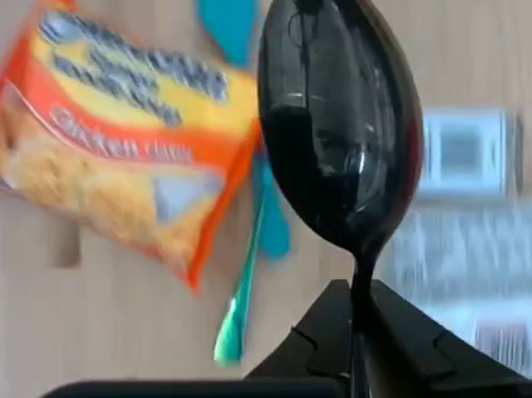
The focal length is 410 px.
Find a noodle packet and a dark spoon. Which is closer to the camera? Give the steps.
Noodle packet: at (116, 137), depth ≈ 20.3 cm
Dark spoon: at (339, 99), depth ≈ 8.0 cm
Depths: 8.0 < 20.3
Closer to the camera: dark spoon
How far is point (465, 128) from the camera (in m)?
0.20
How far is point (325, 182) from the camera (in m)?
0.08
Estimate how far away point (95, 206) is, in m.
0.21
